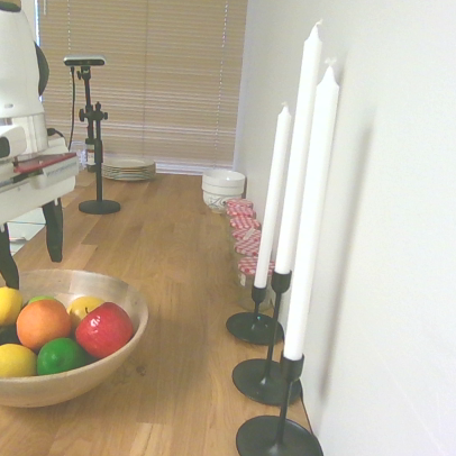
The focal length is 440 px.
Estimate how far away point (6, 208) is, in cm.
53.1
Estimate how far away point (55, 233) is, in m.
0.633
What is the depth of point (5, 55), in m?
0.483
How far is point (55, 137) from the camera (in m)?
0.621
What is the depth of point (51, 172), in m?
0.599
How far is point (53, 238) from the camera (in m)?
0.636
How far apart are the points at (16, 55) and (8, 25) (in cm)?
3.2
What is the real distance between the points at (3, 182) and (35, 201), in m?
0.059
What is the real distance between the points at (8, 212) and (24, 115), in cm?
12.0
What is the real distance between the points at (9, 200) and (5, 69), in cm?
15.2
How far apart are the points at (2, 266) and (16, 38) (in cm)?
27.7
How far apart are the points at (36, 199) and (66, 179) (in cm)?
6.8
